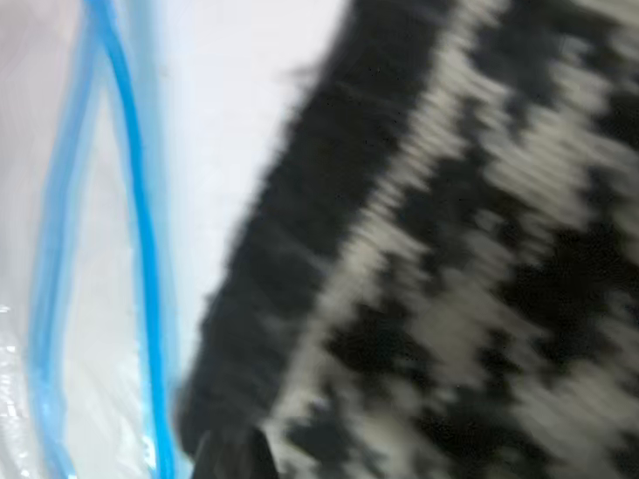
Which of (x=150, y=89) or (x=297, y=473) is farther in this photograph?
(x=150, y=89)

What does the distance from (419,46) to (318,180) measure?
0.092 ft

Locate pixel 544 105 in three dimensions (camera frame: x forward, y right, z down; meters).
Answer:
(0.081, 0.029, -0.017)

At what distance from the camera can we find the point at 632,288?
8.2cm

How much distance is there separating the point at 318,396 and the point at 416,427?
0.061 feet

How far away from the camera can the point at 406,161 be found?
0.310ft

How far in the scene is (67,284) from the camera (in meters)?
0.289

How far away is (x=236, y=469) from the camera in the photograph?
0.090 metres

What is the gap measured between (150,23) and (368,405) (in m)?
0.165

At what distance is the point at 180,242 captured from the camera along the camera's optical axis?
0.707 ft

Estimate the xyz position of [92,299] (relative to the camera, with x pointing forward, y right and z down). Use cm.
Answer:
(27.1, -10.7, 2.6)

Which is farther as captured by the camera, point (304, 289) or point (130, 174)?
point (130, 174)

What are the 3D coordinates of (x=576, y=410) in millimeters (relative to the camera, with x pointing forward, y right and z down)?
(88, 32, 20)

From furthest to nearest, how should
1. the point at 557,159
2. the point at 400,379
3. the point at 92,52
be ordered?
the point at 92,52, the point at 400,379, the point at 557,159

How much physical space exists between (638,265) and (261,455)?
0.056 metres

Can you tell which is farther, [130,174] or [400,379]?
[130,174]

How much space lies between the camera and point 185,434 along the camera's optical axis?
14.3cm

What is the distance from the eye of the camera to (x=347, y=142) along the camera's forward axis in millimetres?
100

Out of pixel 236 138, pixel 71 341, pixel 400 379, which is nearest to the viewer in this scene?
pixel 400 379

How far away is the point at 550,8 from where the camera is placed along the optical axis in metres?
0.078

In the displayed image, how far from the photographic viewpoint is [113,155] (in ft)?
0.800

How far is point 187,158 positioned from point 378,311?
0.406 ft

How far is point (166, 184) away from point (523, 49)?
0.531ft
